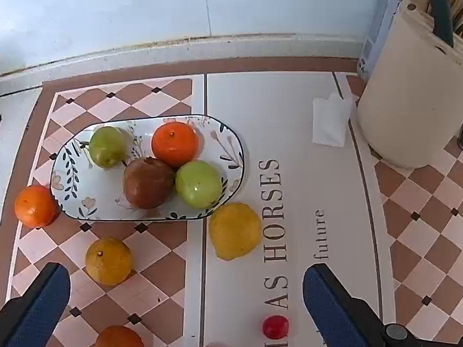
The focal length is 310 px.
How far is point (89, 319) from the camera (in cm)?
35.8
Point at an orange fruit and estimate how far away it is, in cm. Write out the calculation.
Pixel: (175, 144)
Opposite edges: (155, 131), (195, 155)
Span in pixels = √((195 - 155)² + (155 - 131)²) = 47 px
Real span ≈ 6.1 cm
Distance = focal length × real span / span in pixels = 310 × 6.1 / 47 = 40.2 cm
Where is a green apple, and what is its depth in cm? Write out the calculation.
Pixel: (197, 178)
Opposite edges: (181, 166), (216, 201)
Span in pixels = √((216 - 181)² + (201 - 166)²) = 49 px
Real span ≈ 5.7 cm
Distance = focal length × real span / span in pixels = 310 × 5.7 / 49 = 36.1 cm
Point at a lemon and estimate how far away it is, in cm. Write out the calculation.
Pixel: (236, 228)
Opposite edges: (226, 204), (244, 254)
Span in pixels = √((244 - 226)² + (254 - 204)²) = 53 px
Real span ≈ 6.1 cm
Distance = focal length × real span / span in pixels = 310 × 6.1 / 53 = 35.7 cm
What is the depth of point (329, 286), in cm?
9.2
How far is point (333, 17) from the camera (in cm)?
42.0
